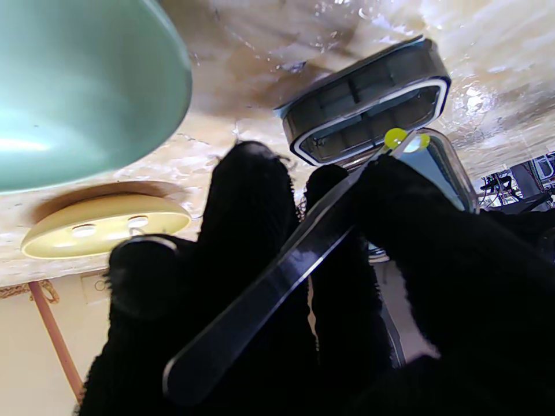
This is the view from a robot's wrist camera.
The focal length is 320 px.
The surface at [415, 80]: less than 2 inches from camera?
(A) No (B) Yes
(A) No

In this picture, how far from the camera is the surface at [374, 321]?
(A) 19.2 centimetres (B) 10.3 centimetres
(B) 10.3 centimetres

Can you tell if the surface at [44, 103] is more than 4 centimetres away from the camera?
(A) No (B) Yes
(B) Yes

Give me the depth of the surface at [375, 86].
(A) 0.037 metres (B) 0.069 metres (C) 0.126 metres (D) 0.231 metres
(C) 0.126 metres

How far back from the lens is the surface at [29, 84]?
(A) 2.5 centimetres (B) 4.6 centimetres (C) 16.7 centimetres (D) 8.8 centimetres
(D) 8.8 centimetres

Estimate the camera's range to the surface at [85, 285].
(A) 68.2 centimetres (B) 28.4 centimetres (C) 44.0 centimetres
(C) 44.0 centimetres

